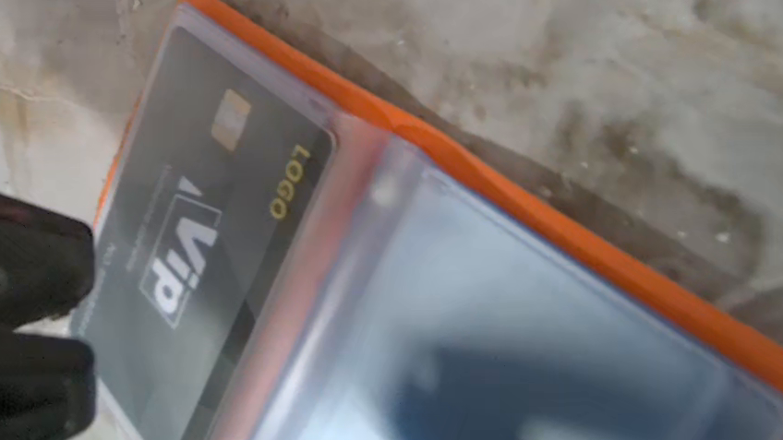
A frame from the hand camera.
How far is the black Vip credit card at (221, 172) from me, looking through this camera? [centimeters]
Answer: 13.6 centimeters.
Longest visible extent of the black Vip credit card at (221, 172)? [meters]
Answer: 0.084 meters.
